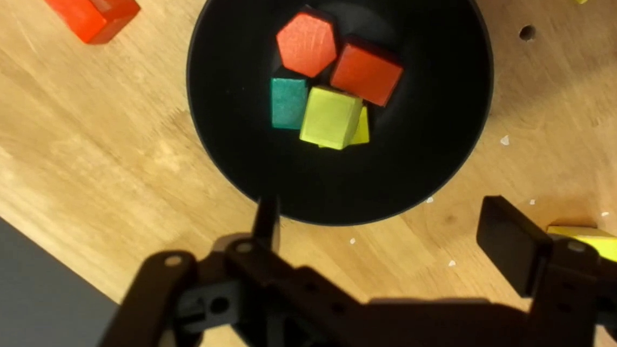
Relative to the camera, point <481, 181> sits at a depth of 31.3 cm.
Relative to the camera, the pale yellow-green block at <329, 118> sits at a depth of 25.4 cm.
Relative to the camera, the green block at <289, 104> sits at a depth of 26.1 cm.
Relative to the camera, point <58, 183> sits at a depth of 35.2 cm.
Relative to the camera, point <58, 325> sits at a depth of 62.7 cm.
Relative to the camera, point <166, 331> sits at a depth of 8.4 cm.
